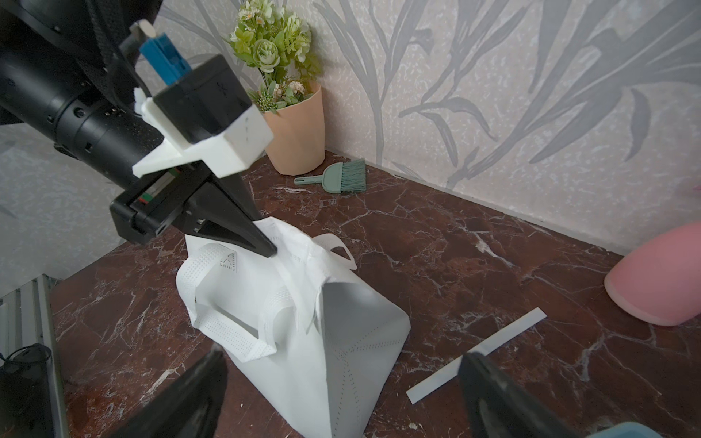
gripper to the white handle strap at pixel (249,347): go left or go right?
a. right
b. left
b.
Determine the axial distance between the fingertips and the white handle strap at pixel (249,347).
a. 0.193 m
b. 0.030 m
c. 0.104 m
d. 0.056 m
c.
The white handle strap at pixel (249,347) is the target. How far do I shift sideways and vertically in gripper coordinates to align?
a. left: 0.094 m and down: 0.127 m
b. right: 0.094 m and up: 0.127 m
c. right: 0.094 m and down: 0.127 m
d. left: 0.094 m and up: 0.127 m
a.
